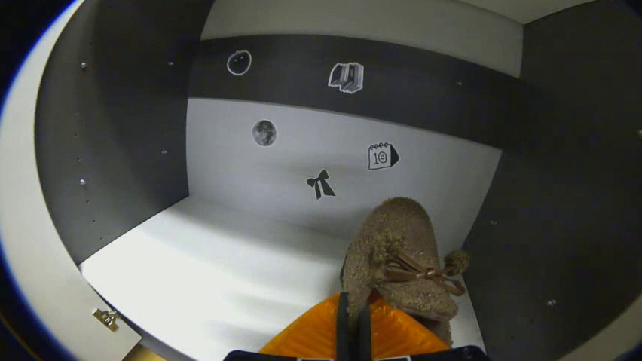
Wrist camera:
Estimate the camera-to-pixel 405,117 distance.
288mm
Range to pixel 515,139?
227mm
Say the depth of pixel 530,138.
193mm
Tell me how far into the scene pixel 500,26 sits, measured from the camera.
199mm
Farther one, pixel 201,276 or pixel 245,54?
Pixel 245,54
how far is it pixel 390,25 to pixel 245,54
214mm
